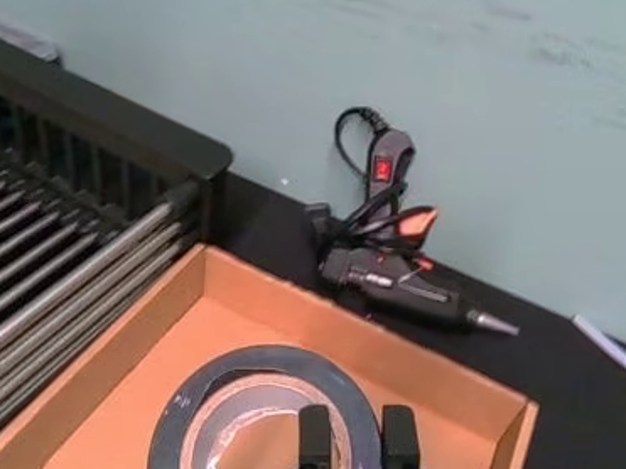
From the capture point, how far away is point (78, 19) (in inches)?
19.62

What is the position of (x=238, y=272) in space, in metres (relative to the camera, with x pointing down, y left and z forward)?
(0.021, 0.042, 0.380)

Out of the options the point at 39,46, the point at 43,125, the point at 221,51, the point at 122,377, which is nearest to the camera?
the point at 122,377

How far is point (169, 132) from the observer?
0.38 m

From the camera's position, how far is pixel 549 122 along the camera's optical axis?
362mm

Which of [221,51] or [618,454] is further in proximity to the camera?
[221,51]

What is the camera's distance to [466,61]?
0.36m

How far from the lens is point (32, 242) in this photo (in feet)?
1.34

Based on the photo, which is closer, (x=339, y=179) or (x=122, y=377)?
(x=122, y=377)

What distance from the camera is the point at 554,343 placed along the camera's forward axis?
413 mm

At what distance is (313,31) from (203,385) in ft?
0.90

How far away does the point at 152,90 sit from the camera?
0.50 m

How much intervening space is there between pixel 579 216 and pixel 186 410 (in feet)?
0.93

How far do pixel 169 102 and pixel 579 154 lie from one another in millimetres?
294

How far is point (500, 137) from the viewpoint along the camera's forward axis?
1.248ft

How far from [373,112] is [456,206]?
80 millimetres

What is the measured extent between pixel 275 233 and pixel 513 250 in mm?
159

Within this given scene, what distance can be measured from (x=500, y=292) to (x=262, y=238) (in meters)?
0.16

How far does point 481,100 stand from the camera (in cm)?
37.3

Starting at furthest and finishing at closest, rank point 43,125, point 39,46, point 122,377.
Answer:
point 39,46 > point 43,125 > point 122,377

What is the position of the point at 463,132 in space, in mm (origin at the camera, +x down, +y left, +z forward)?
(-61, -89, 390)

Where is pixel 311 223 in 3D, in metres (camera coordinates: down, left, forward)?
(-0.007, 0.001, 0.442)

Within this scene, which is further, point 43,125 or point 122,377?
point 43,125
